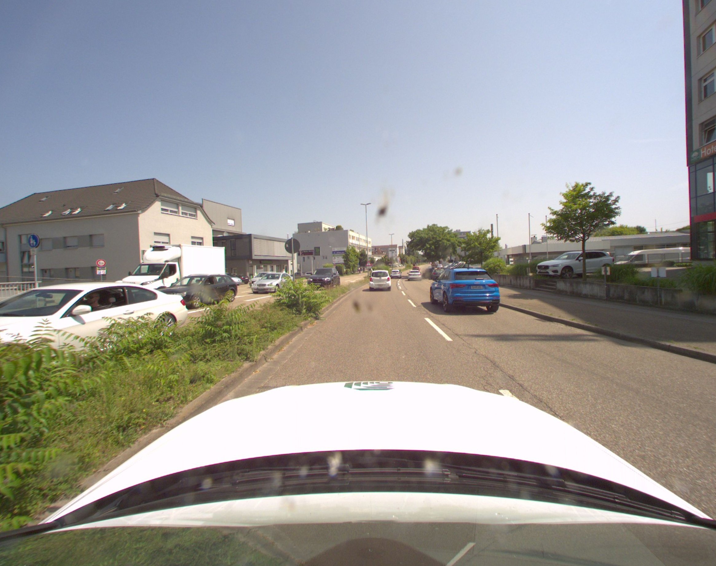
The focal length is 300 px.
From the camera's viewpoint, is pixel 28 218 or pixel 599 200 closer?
pixel 599 200

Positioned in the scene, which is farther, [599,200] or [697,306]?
[599,200]

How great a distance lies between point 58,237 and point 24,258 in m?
6.30

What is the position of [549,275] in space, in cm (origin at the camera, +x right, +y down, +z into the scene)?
(1154, -43, 1773)

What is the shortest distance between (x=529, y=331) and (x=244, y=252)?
4411 cm

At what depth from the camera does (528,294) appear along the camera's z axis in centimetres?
1480

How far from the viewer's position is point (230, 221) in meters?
54.3

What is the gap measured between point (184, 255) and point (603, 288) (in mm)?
21139

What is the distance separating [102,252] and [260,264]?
21057 millimetres

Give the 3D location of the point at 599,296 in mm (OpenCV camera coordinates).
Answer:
(10063, 560, 12215)

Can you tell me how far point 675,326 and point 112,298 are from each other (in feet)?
38.8

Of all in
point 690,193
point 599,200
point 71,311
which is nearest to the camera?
point 71,311

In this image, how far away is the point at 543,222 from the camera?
14.9 meters

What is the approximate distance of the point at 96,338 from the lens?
425 cm

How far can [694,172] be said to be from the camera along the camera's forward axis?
2061cm

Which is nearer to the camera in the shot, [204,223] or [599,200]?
[599,200]

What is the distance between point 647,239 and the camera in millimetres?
41654

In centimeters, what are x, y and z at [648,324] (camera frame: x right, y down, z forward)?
(669, 93, 676)

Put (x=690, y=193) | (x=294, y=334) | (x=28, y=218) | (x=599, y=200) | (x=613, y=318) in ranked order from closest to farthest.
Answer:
(x=294, y=334), (x=613, y=318), (x=599, y=200), (x=690, y=193), (x=28, y=218)

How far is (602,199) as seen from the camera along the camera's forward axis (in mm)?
12486

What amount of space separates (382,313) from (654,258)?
37.2m

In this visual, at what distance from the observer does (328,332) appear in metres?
7.58

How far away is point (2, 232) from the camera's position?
33652mm
